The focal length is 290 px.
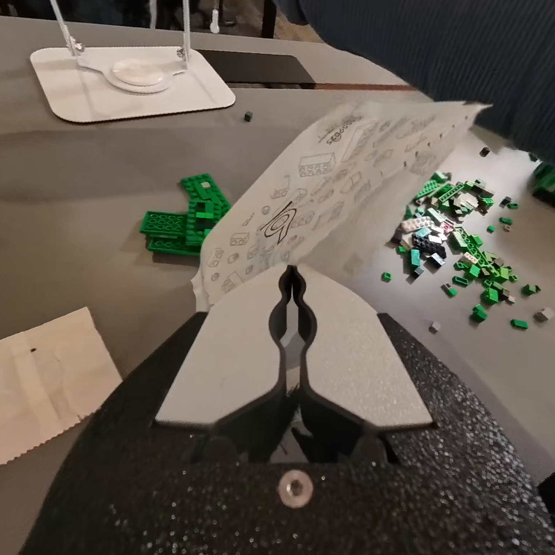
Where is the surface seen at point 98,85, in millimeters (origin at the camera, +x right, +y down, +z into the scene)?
(-227, -244, 392)

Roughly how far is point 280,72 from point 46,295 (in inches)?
19.44

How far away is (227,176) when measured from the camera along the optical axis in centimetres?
34.8

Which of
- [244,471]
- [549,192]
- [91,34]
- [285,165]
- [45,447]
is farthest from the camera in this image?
[91,34]

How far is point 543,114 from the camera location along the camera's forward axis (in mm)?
177

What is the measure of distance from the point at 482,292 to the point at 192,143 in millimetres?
386

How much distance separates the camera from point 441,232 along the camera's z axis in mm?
351

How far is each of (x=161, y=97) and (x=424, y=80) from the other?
0.34 metres

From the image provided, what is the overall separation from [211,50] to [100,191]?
363mm

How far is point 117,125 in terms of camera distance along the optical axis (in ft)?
1.19

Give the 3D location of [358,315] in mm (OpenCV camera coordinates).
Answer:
(27, 13, 94)

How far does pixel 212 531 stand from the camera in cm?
4.4

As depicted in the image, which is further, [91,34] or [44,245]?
[91,34]

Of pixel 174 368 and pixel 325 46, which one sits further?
pixel 325 46

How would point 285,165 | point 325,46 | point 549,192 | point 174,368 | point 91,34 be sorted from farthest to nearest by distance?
point 325,46, point 91,34, point 549,192, point 285,165, point 174,368

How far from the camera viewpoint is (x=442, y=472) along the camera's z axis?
5.2 cm

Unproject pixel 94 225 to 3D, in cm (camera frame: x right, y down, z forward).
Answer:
(-16.8, -4.7, 28.0)

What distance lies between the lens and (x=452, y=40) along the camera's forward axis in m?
0.18

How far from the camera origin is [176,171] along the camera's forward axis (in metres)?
0.34

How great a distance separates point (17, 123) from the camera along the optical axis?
335mm

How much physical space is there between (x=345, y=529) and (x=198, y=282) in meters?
0.20

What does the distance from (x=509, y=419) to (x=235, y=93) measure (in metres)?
0.53

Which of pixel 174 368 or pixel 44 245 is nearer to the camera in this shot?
pixel 174 368
